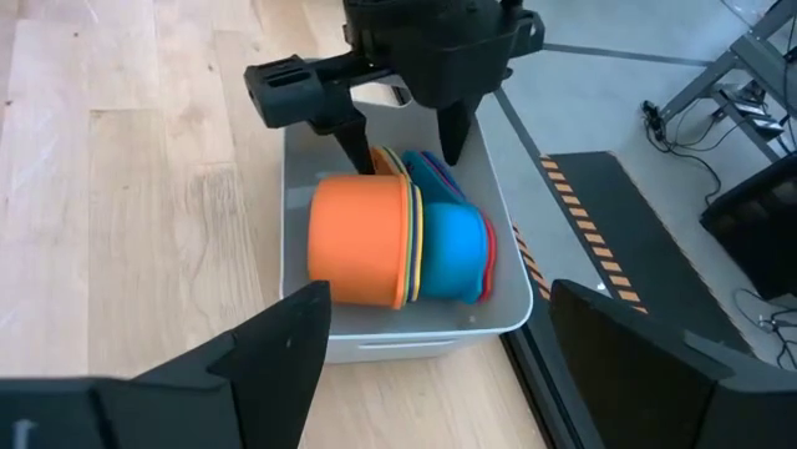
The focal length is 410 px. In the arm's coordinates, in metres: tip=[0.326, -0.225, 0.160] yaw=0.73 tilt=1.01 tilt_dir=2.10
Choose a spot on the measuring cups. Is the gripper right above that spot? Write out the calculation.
Measuring cups: at (372, 237)
Where the gripper would land: (332, 413)
Offset right in the image: about 0.002 m
Offset up in the image: about 0.079 m
Image right, in the arm's axes = (cos(yaw), sin(yaw)) = (cos(0.73), sin(0.73)) = (0.745, 0.667)
Image up, in the arm's axes = (-sin(yaw), cos(yaw)) = (-0.667, 0.745)
Move = offset right * image right + offset up * image up = 0.002 * (0.745, 0.667) + 0.079 * (-0.667, 0.745) = (-0.051, 0.060) m
Target = tip + move = (0.326, -0.225) + (-0.051, 0.060) = (0.275, -0.165) m
Length of the move = sqrt((-0.051)^2 + 0.060^2) = 0.079 m
Lined up (within 0.02 m)? 0.079 >= 0.02, so no
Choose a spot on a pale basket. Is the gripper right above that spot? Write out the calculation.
Pale basket: at (372, 337)
Where the gripper would land: (332, 413)
Offset right in the image: about 0.006 m
Offset up in the image: about 0.023 m
Image right, in the arm's axes = (cos(yaw), sin(yaw)) = (cos(0.73), sin(0.73)) = (0.745, 0.667)
Image up, in the arm's axes = (-sin(yaw), cos(yaw)) = (-0.667, 0.745)
Move = offset right * image right + offset up * image up = 0.006 * (0.745, 0.667) + 0.023 * (-0.667, 0.745) = (-0.011, 0.021) m
Target = tip + move = (0.326, -0.225) + (-0.011, 0.021) = (0.315, -0.204) m
Length of the move = sqrt((-0.011)^2 + 0.021^2) = 0.024 m
Lined up (within 0.02 m)? 0.024 >= 0.02, so no
